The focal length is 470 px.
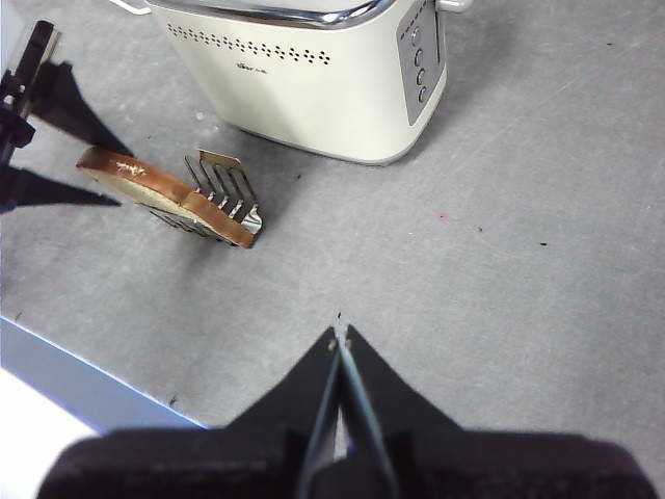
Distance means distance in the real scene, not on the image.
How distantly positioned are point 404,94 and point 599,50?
238 millimetres

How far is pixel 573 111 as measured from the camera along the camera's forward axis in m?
0.457

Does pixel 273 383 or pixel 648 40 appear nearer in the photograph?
pixel 273 383

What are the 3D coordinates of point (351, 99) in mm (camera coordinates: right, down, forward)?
(9, -124, 390)

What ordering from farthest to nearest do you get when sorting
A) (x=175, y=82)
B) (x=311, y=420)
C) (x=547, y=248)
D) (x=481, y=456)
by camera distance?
(x=175, y=82), (x=547, y=248), (x=311, y=420), (x=481, y=456)

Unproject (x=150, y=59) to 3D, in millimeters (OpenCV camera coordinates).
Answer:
(-268, -265, 662)

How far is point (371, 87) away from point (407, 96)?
0.146 ft

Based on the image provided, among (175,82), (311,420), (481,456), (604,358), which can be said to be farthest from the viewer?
(175,82)

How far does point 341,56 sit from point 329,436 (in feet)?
1.011

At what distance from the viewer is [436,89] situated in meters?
0.460

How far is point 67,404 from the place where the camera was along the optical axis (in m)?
0.446

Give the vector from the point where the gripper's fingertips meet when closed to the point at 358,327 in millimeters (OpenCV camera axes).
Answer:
(15, 40, 283)

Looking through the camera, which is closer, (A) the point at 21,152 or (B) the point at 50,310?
(B) the point at 50,310

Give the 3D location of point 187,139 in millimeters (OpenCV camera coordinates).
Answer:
(-185, -131, 568)

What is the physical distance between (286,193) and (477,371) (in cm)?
25.9

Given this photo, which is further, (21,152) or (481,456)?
(21,152)

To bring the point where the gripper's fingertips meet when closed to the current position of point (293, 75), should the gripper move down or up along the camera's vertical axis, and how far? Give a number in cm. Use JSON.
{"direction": "up", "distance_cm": 17.3}

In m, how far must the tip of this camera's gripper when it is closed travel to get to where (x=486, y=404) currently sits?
0.270

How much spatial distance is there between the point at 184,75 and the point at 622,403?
23.92 inches

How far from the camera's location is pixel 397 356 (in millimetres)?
387

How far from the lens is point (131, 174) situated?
359 millimetres

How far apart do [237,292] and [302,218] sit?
0.098 metres

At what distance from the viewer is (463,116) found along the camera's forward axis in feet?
1.593

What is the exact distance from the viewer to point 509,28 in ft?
1.733

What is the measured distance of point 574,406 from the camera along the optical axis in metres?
0.340

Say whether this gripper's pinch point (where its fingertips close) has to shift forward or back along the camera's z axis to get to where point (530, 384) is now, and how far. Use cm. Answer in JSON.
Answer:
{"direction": "forward", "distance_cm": 23.1}

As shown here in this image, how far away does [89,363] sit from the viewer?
0.456 meters
